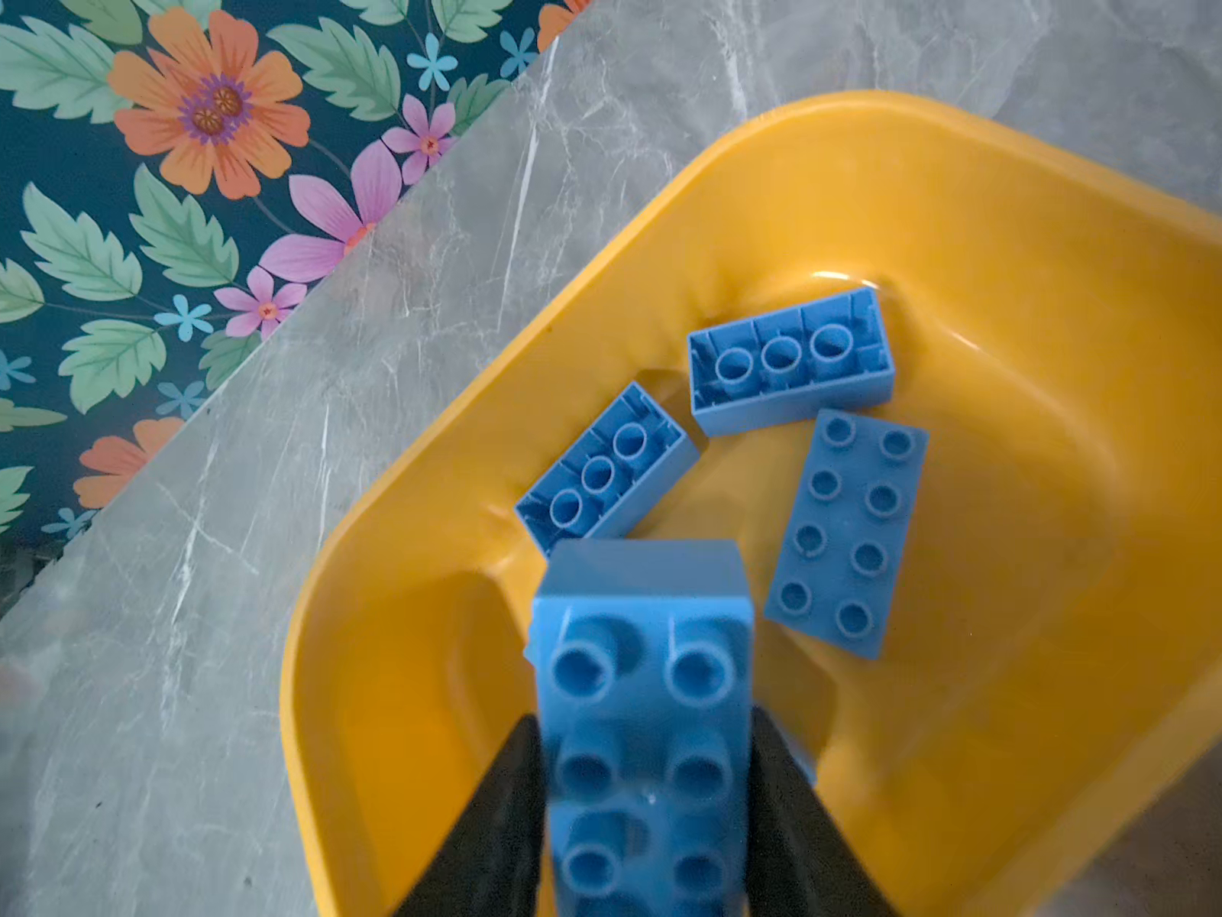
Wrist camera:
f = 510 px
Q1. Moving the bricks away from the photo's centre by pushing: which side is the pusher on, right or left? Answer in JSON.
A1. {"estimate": "left"}

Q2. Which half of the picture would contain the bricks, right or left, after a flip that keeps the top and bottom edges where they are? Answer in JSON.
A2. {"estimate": "left"}

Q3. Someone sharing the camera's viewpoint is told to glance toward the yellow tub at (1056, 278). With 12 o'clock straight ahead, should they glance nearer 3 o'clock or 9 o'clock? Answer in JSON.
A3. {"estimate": "3 o'clock"}

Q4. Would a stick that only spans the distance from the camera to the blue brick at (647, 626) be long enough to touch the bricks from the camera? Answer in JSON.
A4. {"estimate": "no"}

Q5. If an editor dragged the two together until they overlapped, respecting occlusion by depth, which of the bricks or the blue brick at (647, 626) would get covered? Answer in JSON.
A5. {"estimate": "the bricks"}

